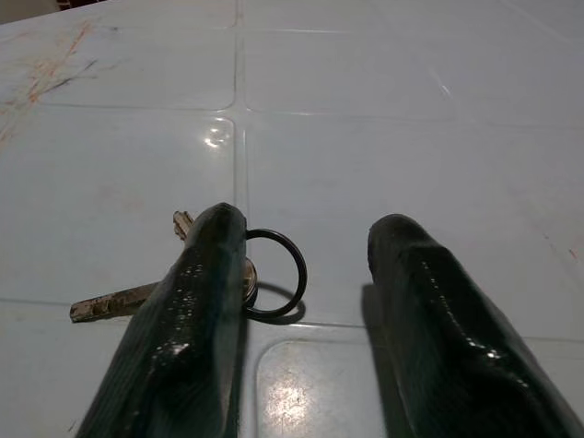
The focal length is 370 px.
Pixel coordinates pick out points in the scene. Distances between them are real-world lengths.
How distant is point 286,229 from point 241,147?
0.05m

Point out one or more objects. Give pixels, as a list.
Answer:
- black ring [303, 262]

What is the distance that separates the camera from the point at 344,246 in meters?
0.13

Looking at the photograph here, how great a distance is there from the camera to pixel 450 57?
231 mm

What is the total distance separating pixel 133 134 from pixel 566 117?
0.21m

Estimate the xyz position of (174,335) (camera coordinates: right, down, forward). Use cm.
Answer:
(-1.9, 1.9, 6.0)

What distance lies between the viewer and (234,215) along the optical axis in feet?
0.35

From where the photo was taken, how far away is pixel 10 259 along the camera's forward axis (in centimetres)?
12.3

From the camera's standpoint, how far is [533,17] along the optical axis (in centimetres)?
28.1

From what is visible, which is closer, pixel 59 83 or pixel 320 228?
pixel 320 228

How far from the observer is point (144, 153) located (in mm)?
162

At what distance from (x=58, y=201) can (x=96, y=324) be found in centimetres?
6.1

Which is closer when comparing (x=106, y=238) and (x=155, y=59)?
(x=106, y=238)

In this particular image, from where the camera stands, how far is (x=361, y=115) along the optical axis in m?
0.18

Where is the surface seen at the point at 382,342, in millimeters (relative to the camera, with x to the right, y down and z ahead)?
(25, 34, 104)

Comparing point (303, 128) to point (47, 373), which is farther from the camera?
point (303, 128)

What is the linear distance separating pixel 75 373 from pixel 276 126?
0.412 ft

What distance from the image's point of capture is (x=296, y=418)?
90 mm
